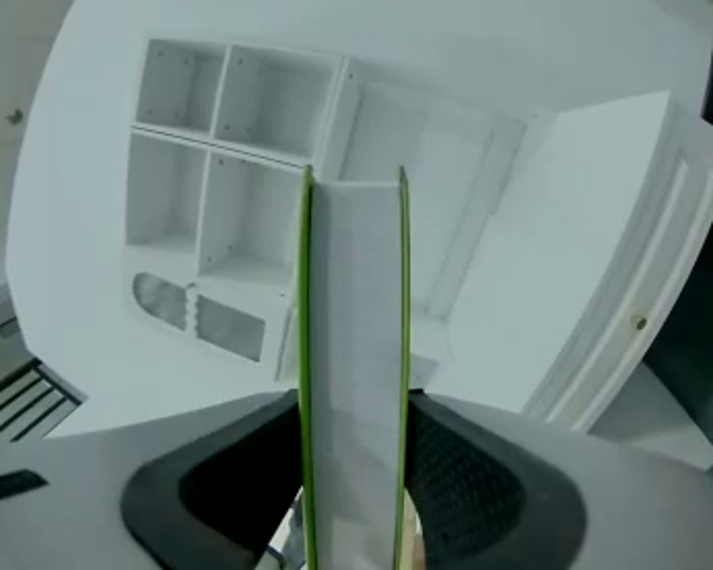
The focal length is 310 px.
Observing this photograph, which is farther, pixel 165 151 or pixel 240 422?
pixel 165 151

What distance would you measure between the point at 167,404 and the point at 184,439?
2018 mm

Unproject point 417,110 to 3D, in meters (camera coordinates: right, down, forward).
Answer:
(0.183, -0.514, 0.817)

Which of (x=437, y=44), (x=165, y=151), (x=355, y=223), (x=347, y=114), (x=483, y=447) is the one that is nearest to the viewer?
(x=483, y=447)

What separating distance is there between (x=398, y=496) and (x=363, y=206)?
0.105 meters

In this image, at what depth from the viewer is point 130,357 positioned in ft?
5.057

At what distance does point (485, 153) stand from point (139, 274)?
1.192m

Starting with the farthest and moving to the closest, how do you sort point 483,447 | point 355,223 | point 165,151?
1. point 165,151
2. point 355,223
3. point 483,447

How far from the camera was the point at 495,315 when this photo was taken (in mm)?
681

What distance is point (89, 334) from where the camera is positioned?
1562mm

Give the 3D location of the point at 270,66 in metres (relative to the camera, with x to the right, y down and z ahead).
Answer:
(-0.270, -0.665, 0.795)

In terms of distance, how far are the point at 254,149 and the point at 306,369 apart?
2.464 ft

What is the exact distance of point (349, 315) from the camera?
0.105 metres

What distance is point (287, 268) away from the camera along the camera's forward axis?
1088 millimetres

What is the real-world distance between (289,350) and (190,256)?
0.459m

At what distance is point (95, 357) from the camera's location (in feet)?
5.419

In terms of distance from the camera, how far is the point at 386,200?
0.101 meters

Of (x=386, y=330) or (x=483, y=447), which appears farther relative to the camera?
(x=386, y=330)

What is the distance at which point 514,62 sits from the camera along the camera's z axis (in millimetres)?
571

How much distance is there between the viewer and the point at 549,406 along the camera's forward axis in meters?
0.451

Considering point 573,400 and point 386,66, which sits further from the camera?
point 386,66

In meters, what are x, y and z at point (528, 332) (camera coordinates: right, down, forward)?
(0.304, 0.092, 0.520)

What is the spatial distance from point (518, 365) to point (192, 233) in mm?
1133
